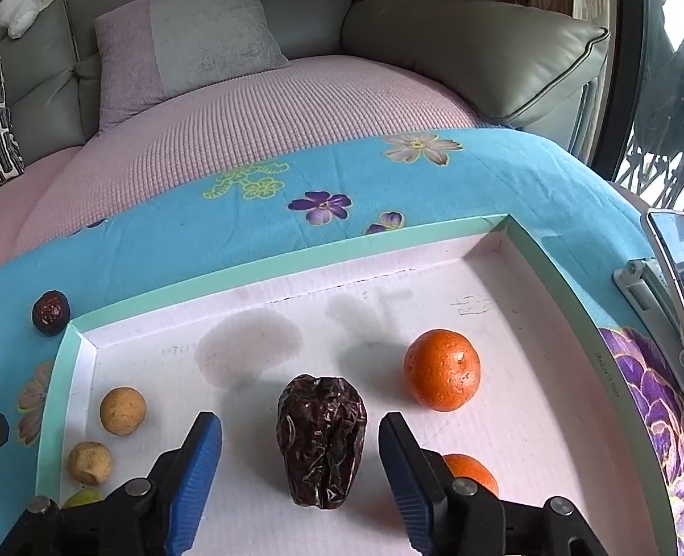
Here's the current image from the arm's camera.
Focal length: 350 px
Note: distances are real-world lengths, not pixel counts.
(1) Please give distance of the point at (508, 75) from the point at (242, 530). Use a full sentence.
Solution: Measured point to point, the point at (508, 75) and the point at (242, 530) are 55.1 cm apart.
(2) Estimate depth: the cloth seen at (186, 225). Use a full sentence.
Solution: The cloth seen at (186, 225) lies at roughly 26.9 cm from the camera.
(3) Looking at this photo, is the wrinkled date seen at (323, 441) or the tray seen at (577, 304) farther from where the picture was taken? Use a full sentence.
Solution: Between the wrinkled date seen at (323, 441) and the tray seen at (577, 304), the more distant from the lens is the tray.
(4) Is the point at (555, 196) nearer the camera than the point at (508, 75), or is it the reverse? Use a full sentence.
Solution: Between the point at (555, 196) and the point at (508, 75), the lens is nearest to the point at (555, 196).
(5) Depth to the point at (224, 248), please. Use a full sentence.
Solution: The point at (224, 248) lies at roughly 24.2 cm from the camera.
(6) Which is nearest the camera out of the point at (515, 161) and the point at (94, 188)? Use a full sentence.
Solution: In this photo, of the point at (515, 161) and the point at (94, 188), the one closer to the camera is the point at (515, 161).
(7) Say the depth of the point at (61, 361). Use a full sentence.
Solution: Seen from the camera, the point at (61, 361) lies at a depth of 15.1 cm.
